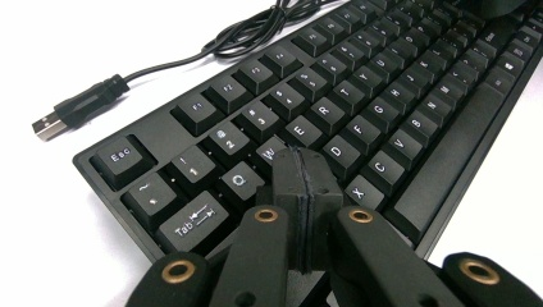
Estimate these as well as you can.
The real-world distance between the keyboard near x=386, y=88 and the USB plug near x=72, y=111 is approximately 16.1 cm.
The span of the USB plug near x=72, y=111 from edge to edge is 1.2 cm.
